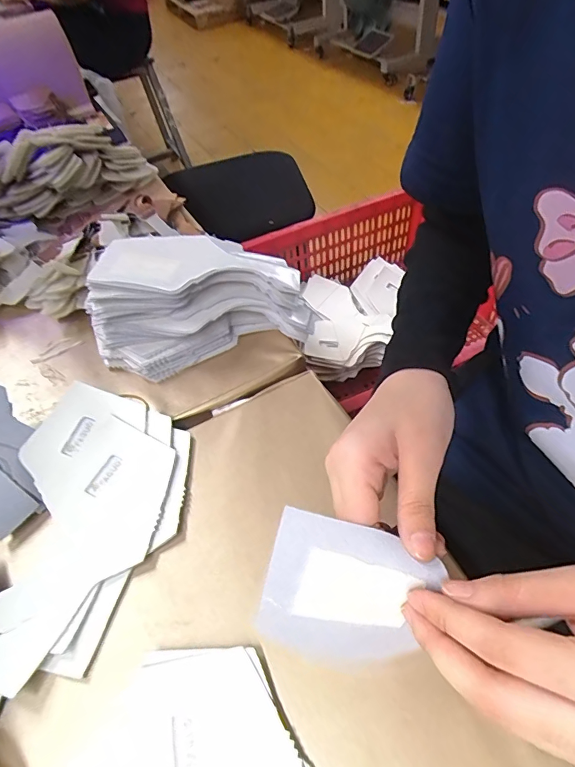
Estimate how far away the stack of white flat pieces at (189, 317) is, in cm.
43.1
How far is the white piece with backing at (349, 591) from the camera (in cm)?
21.8
